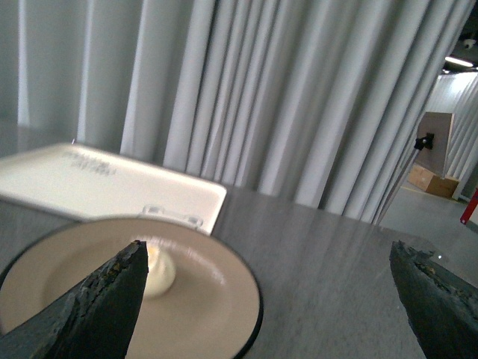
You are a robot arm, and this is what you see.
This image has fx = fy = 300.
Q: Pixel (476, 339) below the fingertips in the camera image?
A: Yes.
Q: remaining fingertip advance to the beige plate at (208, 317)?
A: 109 mm.
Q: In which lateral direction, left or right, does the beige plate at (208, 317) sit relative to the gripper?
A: Left.
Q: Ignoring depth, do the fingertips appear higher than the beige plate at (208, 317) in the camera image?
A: Yes.
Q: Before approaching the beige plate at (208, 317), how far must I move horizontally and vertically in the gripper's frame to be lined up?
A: 39 mm to the left; 189 mm down.
